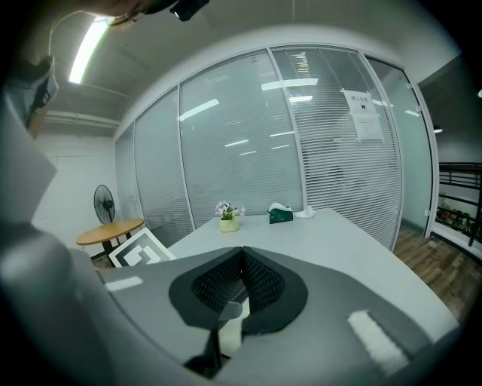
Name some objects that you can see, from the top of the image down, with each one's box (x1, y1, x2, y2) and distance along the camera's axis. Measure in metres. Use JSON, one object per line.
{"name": "ceiling light", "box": [289, 96, 313, 103], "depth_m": 0.728}
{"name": "ceiling light", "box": [178, 99, 219, 121], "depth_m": 0.916}
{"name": "potted flower plant", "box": [215, 201, 246, 232], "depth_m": 0.672}
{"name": "crumpled white tissue", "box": [294, 206, 316, 219], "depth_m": 0.670}
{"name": "green tissue box", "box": [268, 209, 293, 224], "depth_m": 0.693}

